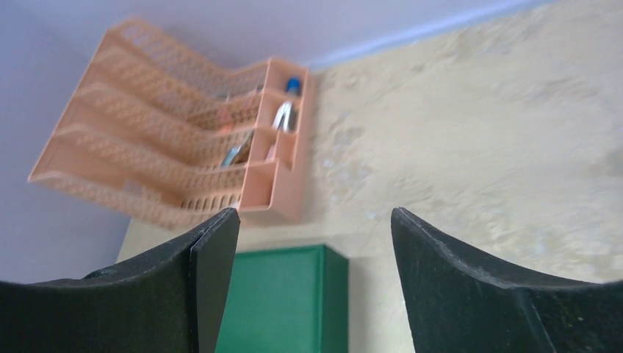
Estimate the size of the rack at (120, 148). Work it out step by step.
True span ~ 42.0 cm
Opposite edges: (70, 100), (306, 166)
Apparent span = sqrt((306 - 70)**2 + (166 - 100)**2) = 245 px
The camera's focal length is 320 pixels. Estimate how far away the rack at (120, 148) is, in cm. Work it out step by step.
Depth = focal length * true span / apparent span = 320 * 42.0 / 245 = 54.9 cm
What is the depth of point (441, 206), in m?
0.459
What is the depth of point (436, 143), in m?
0.504
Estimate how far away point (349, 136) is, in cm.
58.7
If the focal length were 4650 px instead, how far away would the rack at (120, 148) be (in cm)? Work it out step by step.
Depth = focal length * true span / apparent span = 4650 * 42.0 / 245 = 797.1 cm
